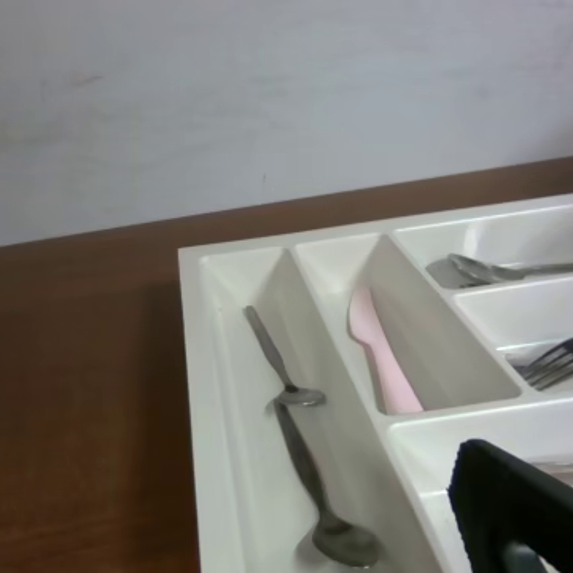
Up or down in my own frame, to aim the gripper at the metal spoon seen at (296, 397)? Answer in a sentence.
Move down.

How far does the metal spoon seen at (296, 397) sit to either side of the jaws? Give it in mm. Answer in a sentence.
I'd say 56 millimeters to the right.

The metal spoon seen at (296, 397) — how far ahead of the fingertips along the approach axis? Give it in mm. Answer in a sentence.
That'd be 201 millimeters.

